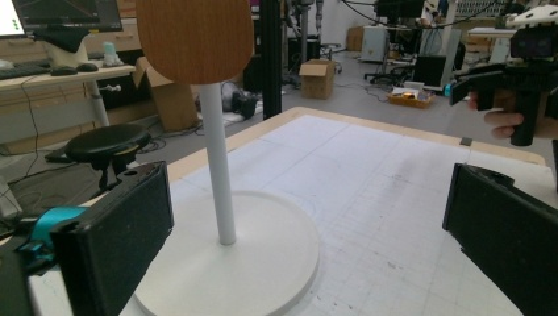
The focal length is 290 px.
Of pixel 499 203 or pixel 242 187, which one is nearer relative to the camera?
pixel 499 203

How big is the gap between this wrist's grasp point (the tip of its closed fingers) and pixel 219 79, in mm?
128

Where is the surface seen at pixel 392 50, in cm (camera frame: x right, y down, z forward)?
(175.7, -166.2, 440.0)

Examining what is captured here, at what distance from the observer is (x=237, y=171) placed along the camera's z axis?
492 millimetres

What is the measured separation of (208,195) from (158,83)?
6.323ft

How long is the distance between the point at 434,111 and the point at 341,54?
10.689ft

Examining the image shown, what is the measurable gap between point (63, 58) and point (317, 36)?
2943mm

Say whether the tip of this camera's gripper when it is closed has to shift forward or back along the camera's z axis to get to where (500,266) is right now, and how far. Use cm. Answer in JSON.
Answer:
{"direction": "back", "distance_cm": 4.2}

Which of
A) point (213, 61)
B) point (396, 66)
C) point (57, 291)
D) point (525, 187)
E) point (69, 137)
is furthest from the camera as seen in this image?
point (396, 66)

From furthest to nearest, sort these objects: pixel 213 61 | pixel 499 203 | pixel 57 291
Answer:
pixel 57 291
pixel 213 61
pixel 499 203

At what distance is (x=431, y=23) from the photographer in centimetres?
345.4

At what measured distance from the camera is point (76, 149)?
1.056 metres

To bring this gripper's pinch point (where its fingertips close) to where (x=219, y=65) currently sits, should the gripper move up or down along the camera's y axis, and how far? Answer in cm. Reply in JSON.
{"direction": "up", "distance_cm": 7.5}

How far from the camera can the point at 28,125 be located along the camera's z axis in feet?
5.173

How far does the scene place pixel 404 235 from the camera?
348 millimetres

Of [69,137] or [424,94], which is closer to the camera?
[69,137]

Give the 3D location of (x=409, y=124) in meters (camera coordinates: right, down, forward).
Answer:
(1.099, -0.284, 2.396)

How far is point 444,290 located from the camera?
278 mm

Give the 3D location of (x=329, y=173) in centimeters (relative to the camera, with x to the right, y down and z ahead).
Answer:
(8.5, 2.5, 48.5)

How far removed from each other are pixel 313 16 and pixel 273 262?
3.981 m

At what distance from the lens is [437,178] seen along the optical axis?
46.6 centimetres

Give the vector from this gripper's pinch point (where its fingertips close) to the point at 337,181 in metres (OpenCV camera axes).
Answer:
(0.085, 0.030, 0.348)

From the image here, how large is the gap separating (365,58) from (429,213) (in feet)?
16.547

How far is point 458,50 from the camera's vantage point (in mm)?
3458

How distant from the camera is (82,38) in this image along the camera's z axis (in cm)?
141.3

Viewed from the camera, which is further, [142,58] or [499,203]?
[142,58]

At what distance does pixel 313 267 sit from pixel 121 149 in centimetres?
101.4
